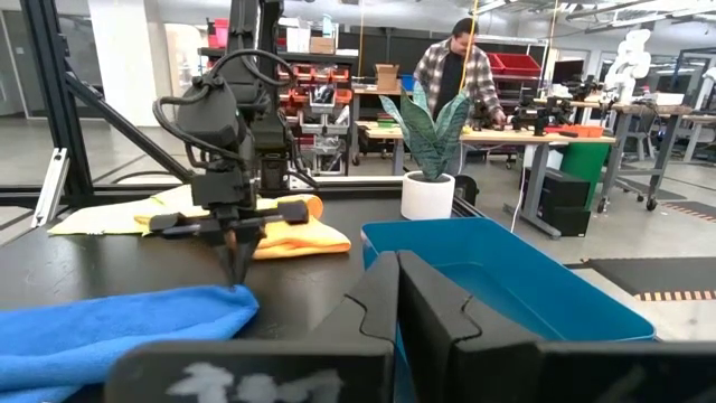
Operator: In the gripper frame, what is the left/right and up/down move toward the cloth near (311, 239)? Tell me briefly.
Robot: Move 7.9 centimeters to the left and 17.2 centimeters down.
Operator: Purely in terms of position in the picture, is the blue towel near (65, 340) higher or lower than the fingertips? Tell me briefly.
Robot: In the picture, the blue towel near (65, 340) appears lower than the fingertips.
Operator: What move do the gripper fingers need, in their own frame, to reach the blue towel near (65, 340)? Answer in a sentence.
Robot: It needs 27.1 centimeters to the left, 17.0 centimeters down and 15.8 centimeters forward.
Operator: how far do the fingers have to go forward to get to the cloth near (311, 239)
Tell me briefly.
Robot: 36.7 centimeters along the approach axis.
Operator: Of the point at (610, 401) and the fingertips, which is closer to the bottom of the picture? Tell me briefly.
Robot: The point at (610, 401) is nearer the bottom of the picture than the fingertips.
